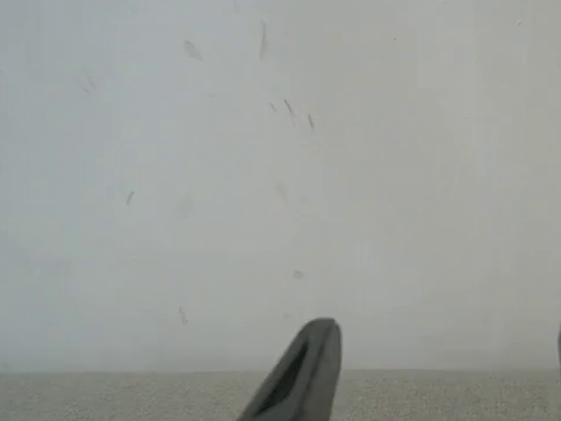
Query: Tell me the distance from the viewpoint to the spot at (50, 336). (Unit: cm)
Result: Close to 68.7 cm.
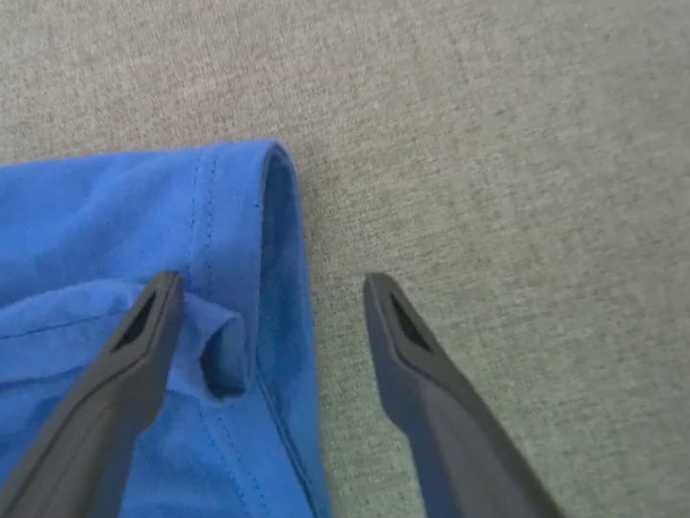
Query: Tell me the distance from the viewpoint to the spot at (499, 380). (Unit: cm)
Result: Close to 13.0 cm.
